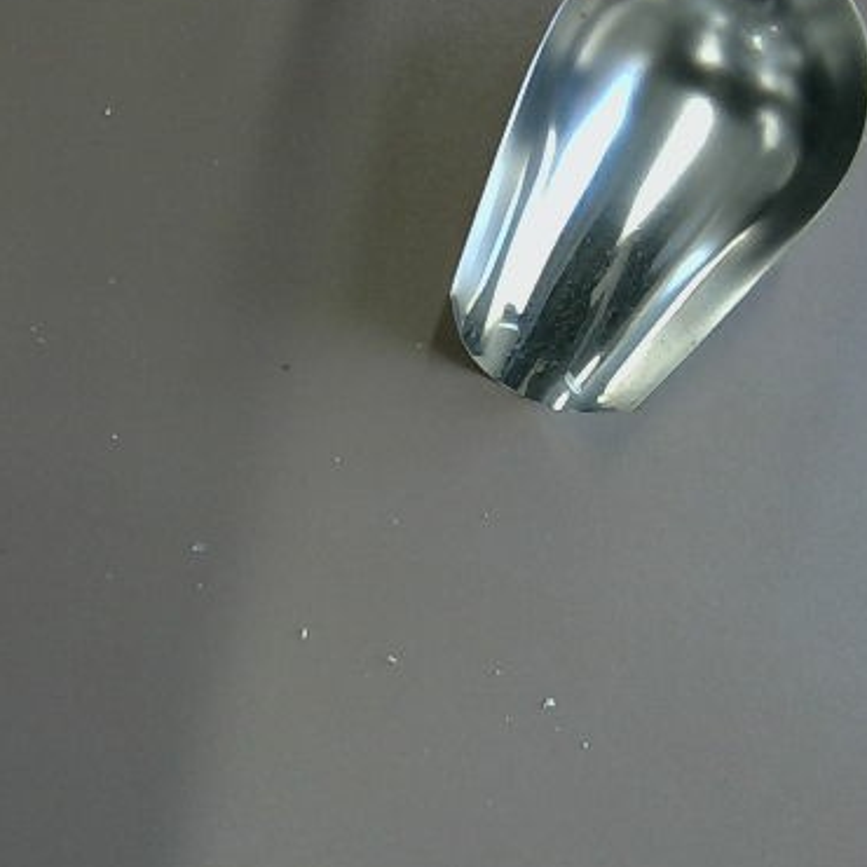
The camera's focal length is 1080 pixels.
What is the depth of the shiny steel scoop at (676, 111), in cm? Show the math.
Physical size ≈ 9.6 cm
Edges: (541, 44), (833, 189)
Size in pixels = √((833 − 541)² + (189 − 44)²) = 326 px
Depth = focal length × physical size ÷ size in pixels = 1080 × 9.6 ÷ 326 = 31.8 cm
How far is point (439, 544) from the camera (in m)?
0.34
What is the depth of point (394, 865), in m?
0.34
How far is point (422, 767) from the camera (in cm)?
34.1
